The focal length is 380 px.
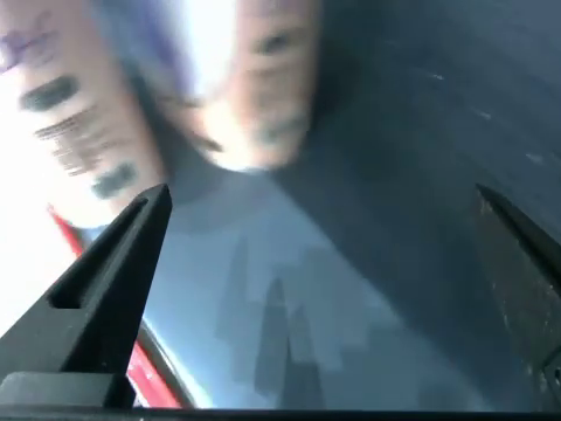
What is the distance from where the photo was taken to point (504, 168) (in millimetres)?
305

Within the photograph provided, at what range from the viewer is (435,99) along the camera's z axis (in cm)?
32.2

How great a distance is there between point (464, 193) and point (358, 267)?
0.386 feet

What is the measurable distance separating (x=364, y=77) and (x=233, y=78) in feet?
0.57

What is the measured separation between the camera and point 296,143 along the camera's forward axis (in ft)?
1.03

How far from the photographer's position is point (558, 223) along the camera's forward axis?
11.58 inches

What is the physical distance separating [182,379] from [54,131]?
0.15 m

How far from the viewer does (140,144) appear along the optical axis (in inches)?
10.15

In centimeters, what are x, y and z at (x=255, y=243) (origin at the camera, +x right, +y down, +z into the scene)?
(-1.7, 2.4, 27.9)

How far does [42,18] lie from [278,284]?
193 mm

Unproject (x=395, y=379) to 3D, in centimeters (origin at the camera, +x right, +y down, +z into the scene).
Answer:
(7.3, 10.6, 24.2)

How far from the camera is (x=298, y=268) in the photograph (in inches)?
10.74

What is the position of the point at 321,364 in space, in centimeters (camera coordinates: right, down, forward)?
(2.7, 9.6, 24.2)

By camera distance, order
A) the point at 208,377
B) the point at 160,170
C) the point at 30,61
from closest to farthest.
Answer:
the point at 30,61, the point at 208,377, the point at 160,170

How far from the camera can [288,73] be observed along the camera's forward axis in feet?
0.79

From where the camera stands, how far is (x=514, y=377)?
250 millimetres

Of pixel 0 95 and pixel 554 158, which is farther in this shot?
pixel 554 158

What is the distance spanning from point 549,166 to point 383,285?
0.15 metres

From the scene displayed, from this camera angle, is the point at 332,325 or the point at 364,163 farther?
the point at 364,163

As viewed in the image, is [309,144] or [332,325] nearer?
[332,325]

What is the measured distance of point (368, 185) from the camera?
314 mm

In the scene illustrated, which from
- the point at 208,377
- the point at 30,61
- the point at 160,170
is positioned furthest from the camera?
the point at 160,170

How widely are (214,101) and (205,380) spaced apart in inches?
6.74
